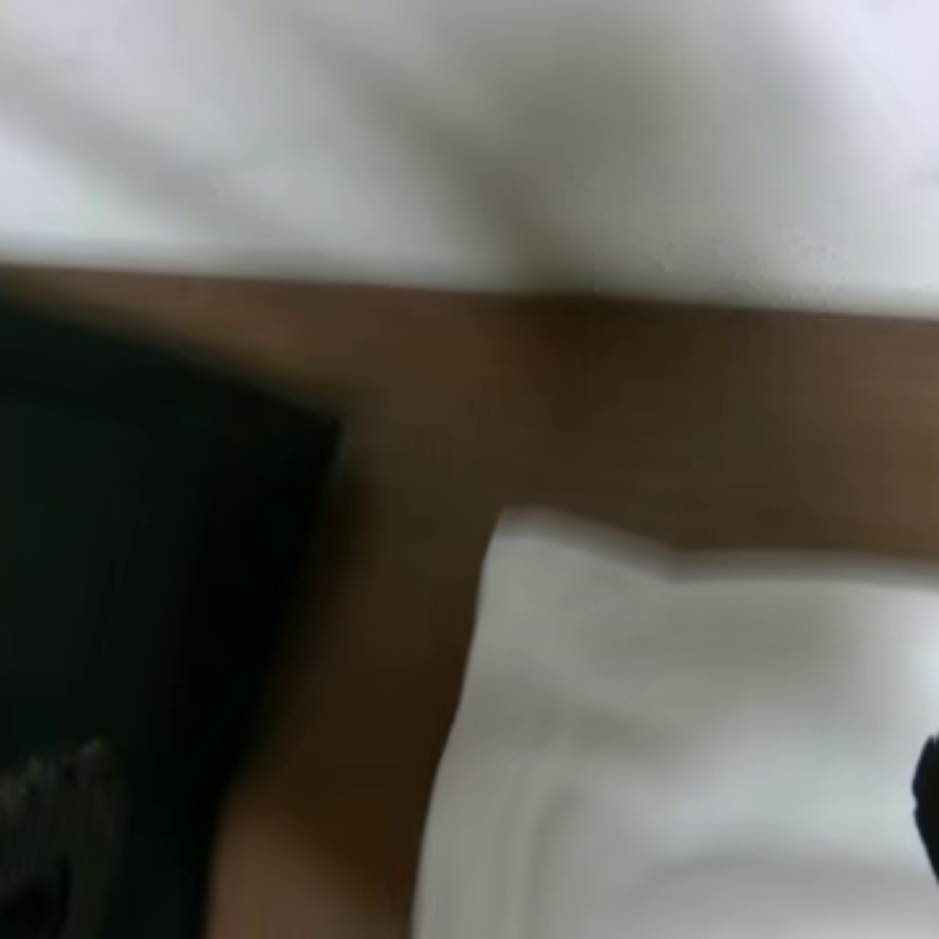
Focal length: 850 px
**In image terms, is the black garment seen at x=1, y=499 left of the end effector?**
Yes

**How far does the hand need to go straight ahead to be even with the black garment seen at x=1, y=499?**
8.1 cm

